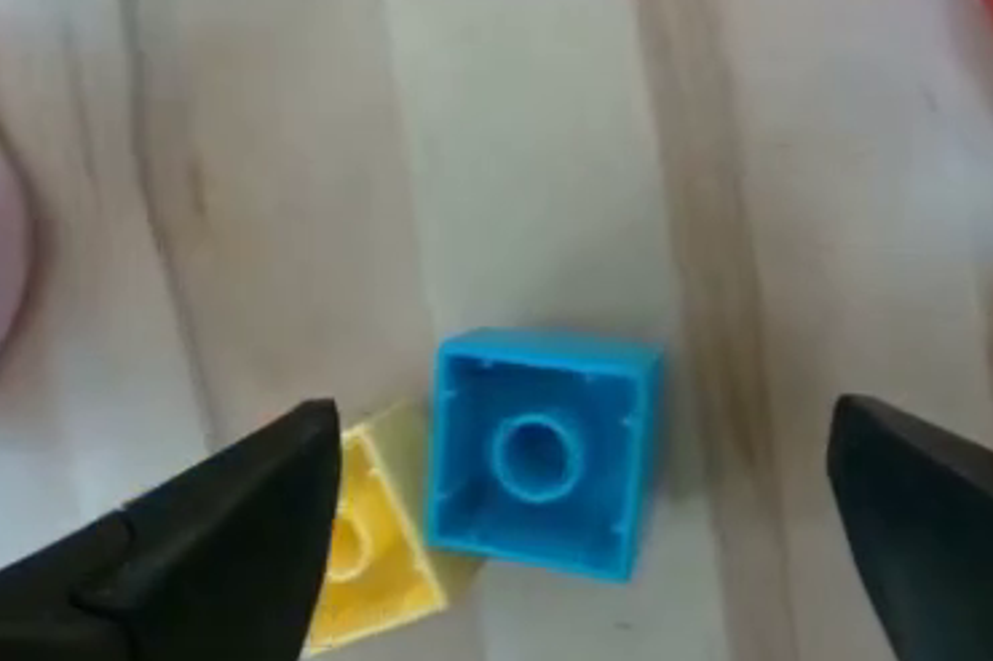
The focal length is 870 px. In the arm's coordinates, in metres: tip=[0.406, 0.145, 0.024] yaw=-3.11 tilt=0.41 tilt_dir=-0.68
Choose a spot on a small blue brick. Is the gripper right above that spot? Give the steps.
Small blue brick: pixel (544, 456)
Where the gripper would land: (616, 406)
Offset right in the image ≈ -0.011 m
Offset up in the image ≈ -0.009 m
Image right, in the arm's axes = (cos(yaw), sin(yaw)) = (cos(-3.11), sin(-3.11)) = (-1.000, -0.032)
Image up, in the arm's axes = (-sin(yaw), cos(yaw)) = (0.032, -1.000)
Move = offset right · image right + offset up · image up = -0.011 · (-1.000, -0.032) + (-0.009) · (0.032, -1.000) = (0.011, 0.009) m
Goal = tip + move = (0.406, 0.145) + (0.011, 0.009) = (0.417, 0.154) m
Distance to move = √(0.011² + 0.009²) = 0.014 m
Lined up (within 0.02 m)? 0.014 < 0.02, so yes
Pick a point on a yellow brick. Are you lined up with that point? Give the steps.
Yellow brick: pixel (362, 547)
Where the gripper would land: (616, 406)
Offset right in the image ≈ -0.041 m
Offset up in the image ≈ -0.025 m
Image right, in the arm's axes = (cos(yaw), sin(yaw)) = (cos(-3.11), sin(-3.11)) = (-1.000, -0.032)
Image up, in the arm's axes = (-sin(yaw), cos(yaw)) = (0.032, -1.000)
Move = offset right · image right + offset up · image up = -0.041 · (-1.000, -0.032) + (-0.025) · (0.032, -1.000) = (0.040, 0.026) m
Goal = tip + move = (0.406, 0.145) + (0.040, 0.026) = (0.446, 0.171) m
Distance to move = √(0.040² + 0.026²) = 0.048 m
Lined up (within 0.02 m)? 0.048 ≥ 0.02, so no
